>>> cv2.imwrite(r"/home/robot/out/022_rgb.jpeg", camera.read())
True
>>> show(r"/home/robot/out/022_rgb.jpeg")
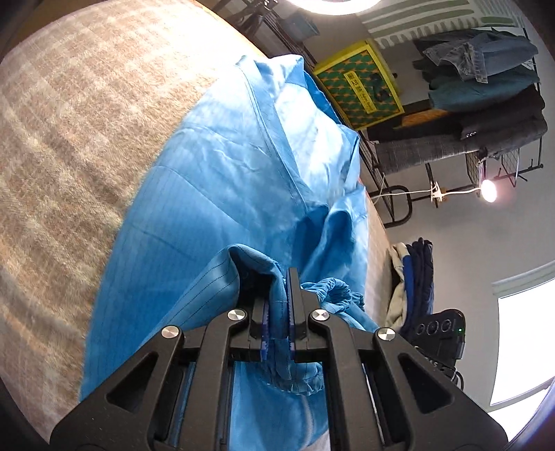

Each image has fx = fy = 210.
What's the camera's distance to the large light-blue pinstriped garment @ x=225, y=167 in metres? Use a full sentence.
The large light-blue pinstriped garment @ x=225, y=167 is at a depth of 0.17 m.
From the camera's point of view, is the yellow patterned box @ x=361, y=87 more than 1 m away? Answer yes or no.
no
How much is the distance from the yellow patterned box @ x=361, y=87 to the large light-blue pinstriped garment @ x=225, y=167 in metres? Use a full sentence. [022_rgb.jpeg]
Measured in 3D, the distance from the yellow patterned box @ x=361, y=87 to the large light-blue pinstriped garment @ x=225, y=167 is 0.82 m.
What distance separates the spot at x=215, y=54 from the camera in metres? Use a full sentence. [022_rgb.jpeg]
The spot at x=215, y=54 is at a depth of 0.22 m.
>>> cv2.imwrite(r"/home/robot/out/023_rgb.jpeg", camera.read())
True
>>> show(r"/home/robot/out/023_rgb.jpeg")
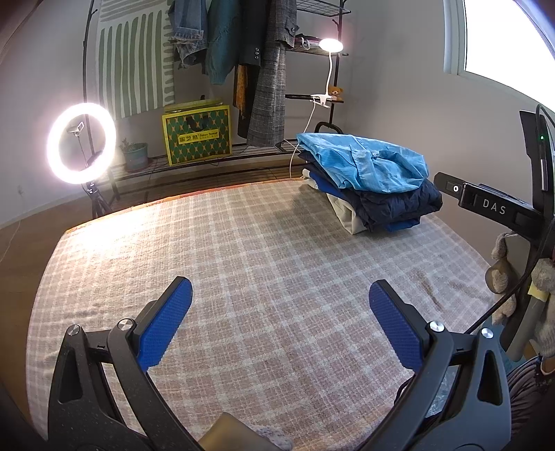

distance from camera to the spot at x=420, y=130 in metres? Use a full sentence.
Along the camera's viewing axis, the spot at x=420, y=130 is 1.03 m out.
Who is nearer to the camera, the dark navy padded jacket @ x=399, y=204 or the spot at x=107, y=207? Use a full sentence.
Comparing how far the dark navy padded jacket @ x=399, y=204 and the spot at x=107, y=207 are from the camera, the nearer is the dark navy padded jacket @ x=399, y=204.
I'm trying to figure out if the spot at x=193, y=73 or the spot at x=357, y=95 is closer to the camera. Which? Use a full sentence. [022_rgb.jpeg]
Between the spot at x=193, y=73 and the spot at x=357, y=95, the one closer to the camera is the spot at x=193, y=73.
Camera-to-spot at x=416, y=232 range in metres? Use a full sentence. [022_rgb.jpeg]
The z-distance from the camera to the spot at x=416, y=232 is 1.51 m.
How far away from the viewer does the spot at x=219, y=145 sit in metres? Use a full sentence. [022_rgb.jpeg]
The spot at x=219, y=145 appears at a camera distance of 0.17 m.
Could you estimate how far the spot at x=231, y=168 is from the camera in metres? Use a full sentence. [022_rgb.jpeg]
The distance between the lens and the spot at x=231, y=168 is 0.18 m.
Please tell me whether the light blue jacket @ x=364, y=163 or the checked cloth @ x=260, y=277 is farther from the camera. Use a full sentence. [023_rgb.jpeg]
Between the light blue jacket @ x=364, y=163 and the checked cloth @ x=260, y=277, the greater distance from the camera belongs to the light blue jacket.
